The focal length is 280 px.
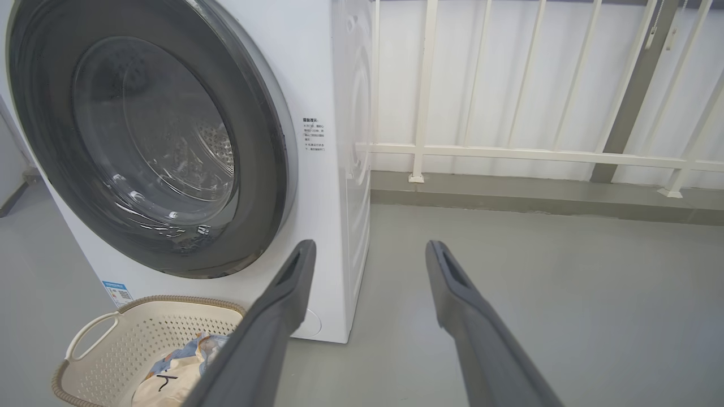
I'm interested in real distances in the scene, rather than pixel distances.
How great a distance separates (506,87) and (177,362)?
4.136 feet

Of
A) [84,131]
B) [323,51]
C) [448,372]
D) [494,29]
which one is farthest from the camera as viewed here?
[494,29]

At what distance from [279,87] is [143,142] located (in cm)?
29.9

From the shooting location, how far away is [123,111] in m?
0.448

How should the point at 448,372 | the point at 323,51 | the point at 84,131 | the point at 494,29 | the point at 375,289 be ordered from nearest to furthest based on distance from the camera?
the point at 323,51 < the point at 84,131 < the point at 448,372 < the point at 375,289 < the point at 494,29

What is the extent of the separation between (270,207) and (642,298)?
2.996ft

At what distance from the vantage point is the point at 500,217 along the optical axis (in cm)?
105.8

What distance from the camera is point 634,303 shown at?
66.1 cm

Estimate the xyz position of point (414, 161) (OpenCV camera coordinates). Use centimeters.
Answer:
(22.3, -17.2, 115.5)

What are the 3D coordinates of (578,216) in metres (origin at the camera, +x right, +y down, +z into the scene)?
(0.833, 0.052, 1.051)

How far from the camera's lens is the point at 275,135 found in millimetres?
347

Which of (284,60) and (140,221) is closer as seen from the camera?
(284,60)

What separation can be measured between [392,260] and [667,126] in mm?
1097

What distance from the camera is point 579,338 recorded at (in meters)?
0.587

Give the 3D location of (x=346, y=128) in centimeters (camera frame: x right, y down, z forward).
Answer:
(-2.2, -11.6, 43.2)

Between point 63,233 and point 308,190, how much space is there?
1222mm

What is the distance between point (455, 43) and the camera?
3.313 feet

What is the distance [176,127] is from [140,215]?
17.2 centimetres

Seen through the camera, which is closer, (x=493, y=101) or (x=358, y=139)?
(x=358, y=139)

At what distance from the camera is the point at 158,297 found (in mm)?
559

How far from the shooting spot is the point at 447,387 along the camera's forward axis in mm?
509

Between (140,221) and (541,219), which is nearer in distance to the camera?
(140,221)

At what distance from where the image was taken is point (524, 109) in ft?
3.499
